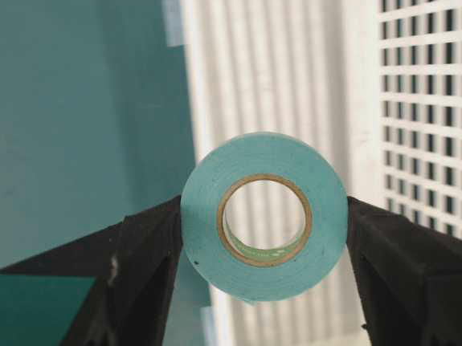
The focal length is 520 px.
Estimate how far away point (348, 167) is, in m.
0.348
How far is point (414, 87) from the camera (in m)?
0.291
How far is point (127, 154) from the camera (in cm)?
32.4
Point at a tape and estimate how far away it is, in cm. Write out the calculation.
Location: (249, 273)
Edge pixels: (264, 132), (264, 300)
Span in pixels = 300 − 132 = 168 px
Actual span ≈ 5.1 cm
Distance = focal length × actual span / span in pixels = 520 × 5.1 / 168 = 15.8 cm
